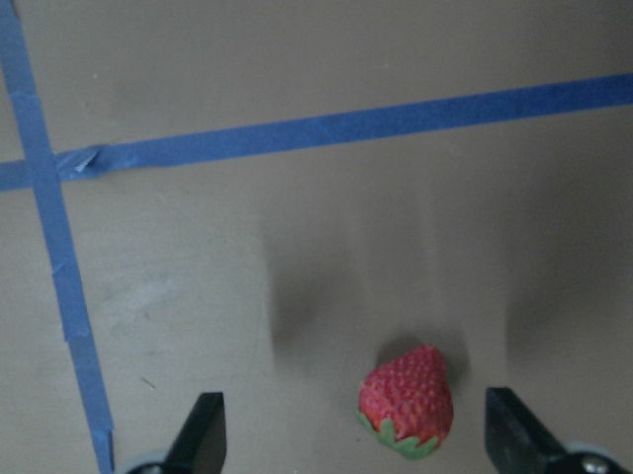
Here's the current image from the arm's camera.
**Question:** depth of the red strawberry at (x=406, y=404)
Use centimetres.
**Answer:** I'd say 15.0 cm.

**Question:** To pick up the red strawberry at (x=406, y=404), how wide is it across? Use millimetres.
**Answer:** Best guess: 31 mm.

